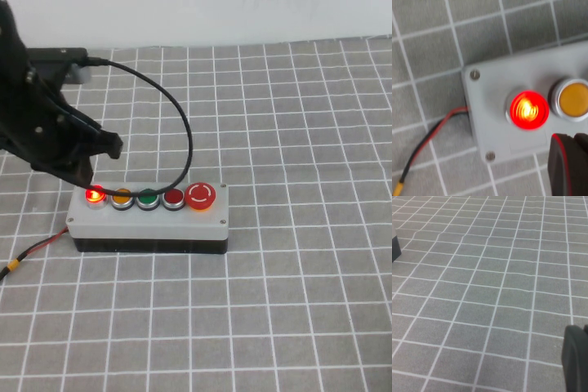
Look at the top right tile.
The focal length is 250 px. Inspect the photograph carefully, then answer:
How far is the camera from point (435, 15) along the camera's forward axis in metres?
0.22

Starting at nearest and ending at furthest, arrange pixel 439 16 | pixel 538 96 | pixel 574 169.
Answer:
pixel 574 169, pixel 538 96, pixel 439 16

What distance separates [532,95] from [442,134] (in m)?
0.11

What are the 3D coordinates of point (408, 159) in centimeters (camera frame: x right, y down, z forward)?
(-7.7, 5.7, 22.9)

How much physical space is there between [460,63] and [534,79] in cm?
8.3

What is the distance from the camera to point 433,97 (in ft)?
0.75

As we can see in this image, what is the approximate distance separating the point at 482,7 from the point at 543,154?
155 millimetres

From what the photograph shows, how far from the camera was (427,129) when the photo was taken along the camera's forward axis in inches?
9.05

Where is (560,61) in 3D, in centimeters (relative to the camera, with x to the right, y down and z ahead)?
(4.9, -2.6, 17.6)

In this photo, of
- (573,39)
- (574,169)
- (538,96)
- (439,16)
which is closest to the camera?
(574,169)

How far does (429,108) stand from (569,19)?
15.7 centimetres

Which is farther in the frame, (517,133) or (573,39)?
(573,39)

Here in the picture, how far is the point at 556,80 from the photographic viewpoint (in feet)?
0.57

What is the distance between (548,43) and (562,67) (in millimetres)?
74

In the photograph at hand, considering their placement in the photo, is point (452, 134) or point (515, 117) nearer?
point (515, 117)

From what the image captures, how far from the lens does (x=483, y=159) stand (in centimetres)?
17.5

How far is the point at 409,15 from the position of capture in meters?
0.22

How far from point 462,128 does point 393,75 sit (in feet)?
0.26

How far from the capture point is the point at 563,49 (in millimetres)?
178

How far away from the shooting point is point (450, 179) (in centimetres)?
23.8

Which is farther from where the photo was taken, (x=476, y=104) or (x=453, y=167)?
(x=453, y=167)

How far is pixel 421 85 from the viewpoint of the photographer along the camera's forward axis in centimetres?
22.5

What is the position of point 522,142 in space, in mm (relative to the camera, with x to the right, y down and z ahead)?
(23, 32, 178)
